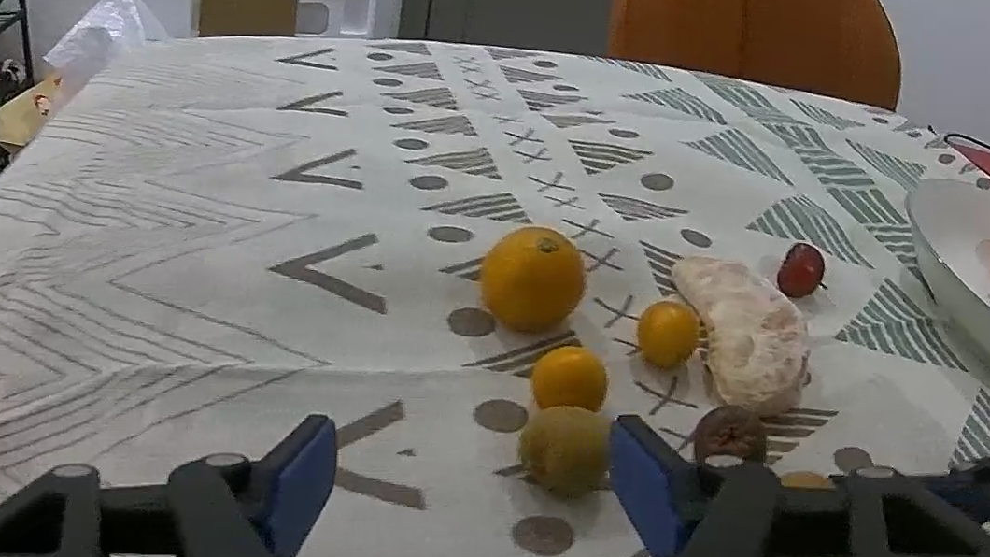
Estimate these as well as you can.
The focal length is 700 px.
To reach the larger orange at 533,270, which way would the small red fruit at 803,266 need to slide across the image, right or left?
left

Looking at the frame, which way is the white plate at 959,224 from the yellow-green round fruit at 565,443, up or down?
up

To get the white plate at 959,224 over to the yellow-green round fruit at 565,443, would it have to go right or left in the image?
left

In the robot's view, is the larger orange at 533,270 wider than 2.5 centimeters? (Y/N)
Y

